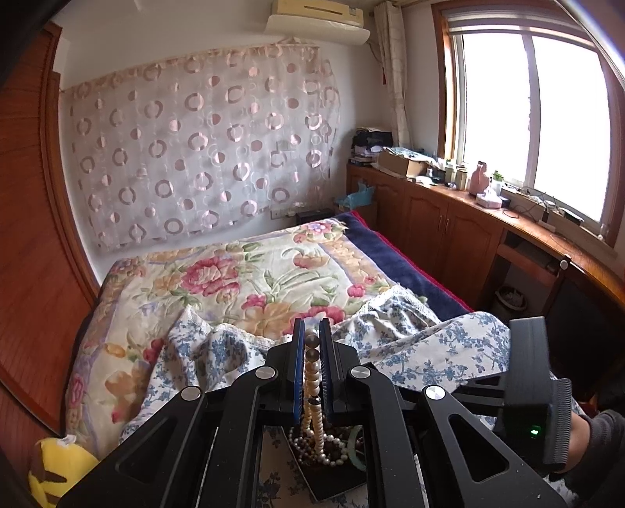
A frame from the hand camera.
The spot at (130, 248) and the spot at (513, 290): which of them is farther from the lens? Answer: Farther: the spot at (130, 248)
Please tell me the depth of the spot at (374, 93) as seen from the camera. Measure in cm. Answer: 180 cm, roughly.
Determine whether the spot at (283, 127) or the spot at (300, 211) is closer to the camera. Answer: The spot at (283, 127) is nearer.
So how far away from us is the spot at (466, 112) in this picture (cm)? Answer: It's about 131 cm away.
